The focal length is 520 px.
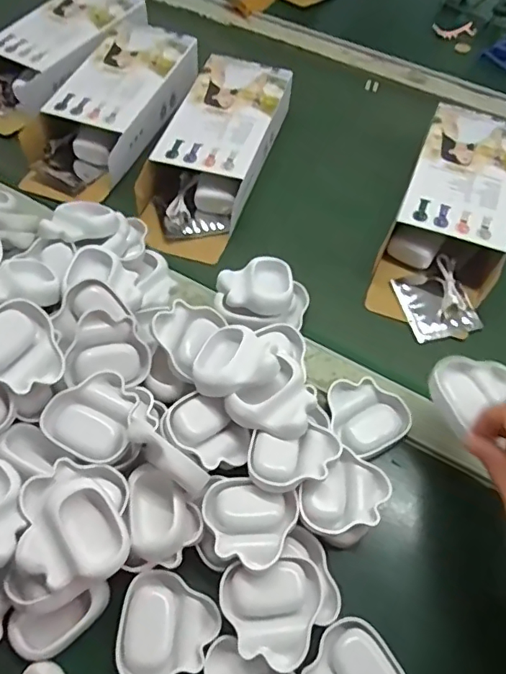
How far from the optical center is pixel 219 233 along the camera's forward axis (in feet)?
1.683

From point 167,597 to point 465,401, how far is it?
24.3cm

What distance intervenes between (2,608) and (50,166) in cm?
41.7

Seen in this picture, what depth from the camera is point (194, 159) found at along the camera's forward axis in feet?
1.635

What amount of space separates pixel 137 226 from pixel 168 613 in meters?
0.336

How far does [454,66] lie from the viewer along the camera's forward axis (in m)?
0.703

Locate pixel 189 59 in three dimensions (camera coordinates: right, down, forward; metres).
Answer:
(-0.074, -0.324, 0.604)

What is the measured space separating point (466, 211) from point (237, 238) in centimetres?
21.5

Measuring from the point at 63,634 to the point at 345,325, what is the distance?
14.34 inches

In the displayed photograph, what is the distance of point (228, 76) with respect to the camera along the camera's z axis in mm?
559

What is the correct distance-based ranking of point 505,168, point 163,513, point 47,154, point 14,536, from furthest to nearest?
1. point 47,154
2. point 505,168
3. point 163,513
4. point 14,536

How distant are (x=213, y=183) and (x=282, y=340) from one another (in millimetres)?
187

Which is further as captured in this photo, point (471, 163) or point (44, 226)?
point (471, 163)

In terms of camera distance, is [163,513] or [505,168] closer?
[163,513]

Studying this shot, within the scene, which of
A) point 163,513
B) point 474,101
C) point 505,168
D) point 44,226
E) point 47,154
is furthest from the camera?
point 474,101

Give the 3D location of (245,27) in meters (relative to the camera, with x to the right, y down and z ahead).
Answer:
(-0.011, -0.415, 0.696)

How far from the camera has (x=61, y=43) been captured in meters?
0.582

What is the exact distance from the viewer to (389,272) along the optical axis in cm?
49.5

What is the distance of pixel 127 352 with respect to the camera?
15.44 inches

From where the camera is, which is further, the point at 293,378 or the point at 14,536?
the point at 293,378

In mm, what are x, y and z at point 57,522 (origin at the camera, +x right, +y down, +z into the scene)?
(-119, 113, 313)

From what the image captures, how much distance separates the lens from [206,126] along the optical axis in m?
0.520

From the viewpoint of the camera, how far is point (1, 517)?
1.034 feet
